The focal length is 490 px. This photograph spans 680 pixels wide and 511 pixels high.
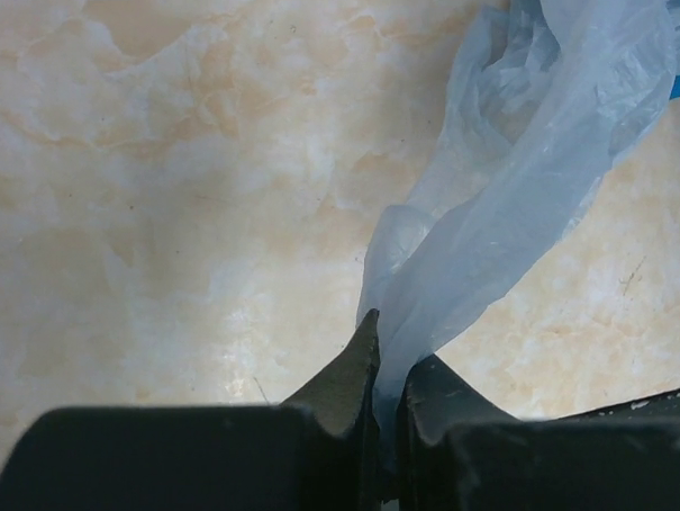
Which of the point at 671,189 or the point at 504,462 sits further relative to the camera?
the point at 671,189

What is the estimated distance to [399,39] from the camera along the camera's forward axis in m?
0.257

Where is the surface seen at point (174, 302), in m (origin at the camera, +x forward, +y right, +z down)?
(0.248, -0.081, 0.023)

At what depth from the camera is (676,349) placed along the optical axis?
1.125ft

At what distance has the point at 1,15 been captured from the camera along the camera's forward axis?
0.215 metres

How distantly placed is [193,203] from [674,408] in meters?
0.375

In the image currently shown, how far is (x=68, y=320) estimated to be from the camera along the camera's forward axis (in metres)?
0.237

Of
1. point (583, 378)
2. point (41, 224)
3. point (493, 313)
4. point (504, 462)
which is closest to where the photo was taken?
point (504, 462)

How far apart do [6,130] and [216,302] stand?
115 mm

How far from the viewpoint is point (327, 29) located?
0.247m

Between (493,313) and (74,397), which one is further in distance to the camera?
(493,313)

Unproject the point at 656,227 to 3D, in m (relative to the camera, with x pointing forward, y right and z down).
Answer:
(0.321, 0.224, -0.020)

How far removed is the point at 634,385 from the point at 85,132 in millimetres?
379

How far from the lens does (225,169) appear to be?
245 mm

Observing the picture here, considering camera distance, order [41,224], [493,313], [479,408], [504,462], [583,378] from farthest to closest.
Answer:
1. [583,378]
2. [493,313]
3. [41,224]
4. [479,408]
5. [504,462]

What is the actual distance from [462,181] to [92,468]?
0.252 metres

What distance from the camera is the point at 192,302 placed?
0.821ft

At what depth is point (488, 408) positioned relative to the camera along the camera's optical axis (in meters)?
0.084

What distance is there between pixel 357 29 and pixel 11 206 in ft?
0.593

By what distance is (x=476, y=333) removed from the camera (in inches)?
11.62

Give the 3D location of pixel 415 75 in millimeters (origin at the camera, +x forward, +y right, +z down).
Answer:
(262, 41, -98)

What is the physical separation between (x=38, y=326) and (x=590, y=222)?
0.316 meters

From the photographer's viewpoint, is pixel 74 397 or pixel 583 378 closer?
pixel 74 397
